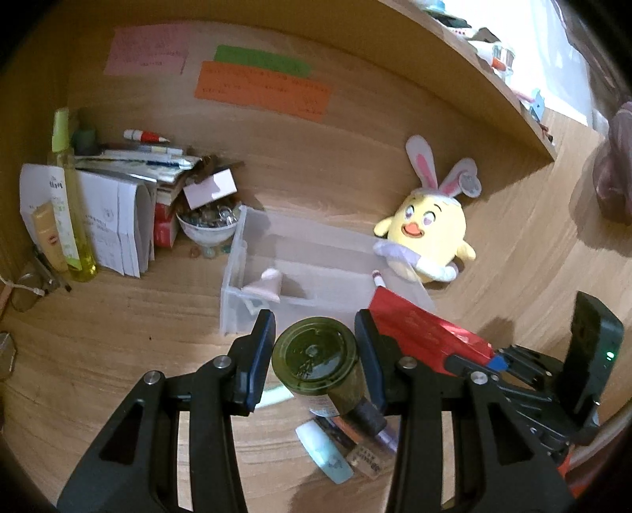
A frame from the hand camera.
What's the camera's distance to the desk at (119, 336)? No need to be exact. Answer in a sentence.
The distance between the lens and the desk at (119, 336) is 19 cm.
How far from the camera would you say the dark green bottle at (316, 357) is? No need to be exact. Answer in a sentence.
The camera is separated from the dark green bottle at (316, 357) by 10 cm.
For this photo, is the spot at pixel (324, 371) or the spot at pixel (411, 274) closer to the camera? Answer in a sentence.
In this photo, of the spot at pixel (324, 371) and the spot at pixel (411, 274), the one closer to the camera is the spot at pixel (324, 371).
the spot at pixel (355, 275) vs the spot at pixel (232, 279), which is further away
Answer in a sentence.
Of the pair the spot at pixel (355, 275) and the spot at pixel (232, 279), the one farther out is the spot at pixel (355, 275).
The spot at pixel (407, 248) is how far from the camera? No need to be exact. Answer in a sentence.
From the viewpoint of this photo, the spot at pixel (407, 248) is 39 cm away.
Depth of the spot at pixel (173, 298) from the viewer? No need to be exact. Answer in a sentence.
The spot at pixel (173, 298) appears at a camera distance of 26 cm.
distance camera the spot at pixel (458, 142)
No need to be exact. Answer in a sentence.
The z-distance from the camera to the spot at pixel (458, 142) is 42 cm.
